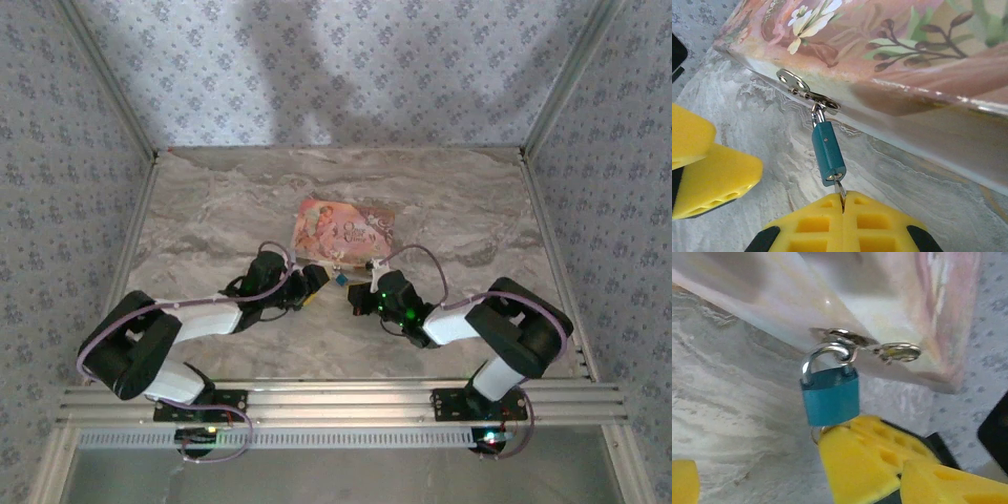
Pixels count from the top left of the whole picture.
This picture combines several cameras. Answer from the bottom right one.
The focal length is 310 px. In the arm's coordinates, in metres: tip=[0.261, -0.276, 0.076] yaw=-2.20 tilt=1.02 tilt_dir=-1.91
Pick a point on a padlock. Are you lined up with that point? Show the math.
Padlock: pixel (830, 395)
Where the gripper would land, going straight down: (672, 430)
Gap right in the picture ≈ 0.039 m
Gap up in the picture ≈ 0.013 m
Picture right, in the arm's axes = (cos(yaw), sin(yaw)) = (cos(-2.20), sin(-2.20)) = (-0.589, -0.808)
Picture up, in the arm's axes = (-sin(yaw), cos(yaw)) = (0.808, -0.589)
Move = gap right * picture right + gap up * picture up = 0.039 * (-0.589, -0.808) + 0.013 * (0.808, -0.589) = (-0.012, -0.039) m
New position = tip + move = (0.261, -0.276) + (-0.012, -0.039) = (0.249, -0.315) m
Distance to move = sqrt((-0.012)^2 + (-0.039)^2) = 0.041 m
Lined up (within 0.02 m)? 0.041 >= 0.02, so no
